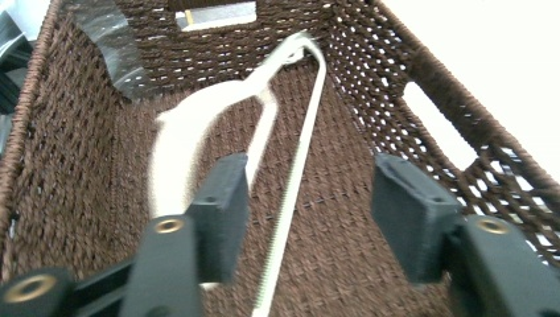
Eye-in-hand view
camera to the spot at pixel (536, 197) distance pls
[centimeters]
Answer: 15.2cm
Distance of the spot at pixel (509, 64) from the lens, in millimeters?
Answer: 390mm
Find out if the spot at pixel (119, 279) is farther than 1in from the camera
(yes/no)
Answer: Yes
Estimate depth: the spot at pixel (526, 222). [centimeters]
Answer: 16.1cm
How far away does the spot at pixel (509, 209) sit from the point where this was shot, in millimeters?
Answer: 169mm
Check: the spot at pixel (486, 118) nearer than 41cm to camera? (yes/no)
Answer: Yes
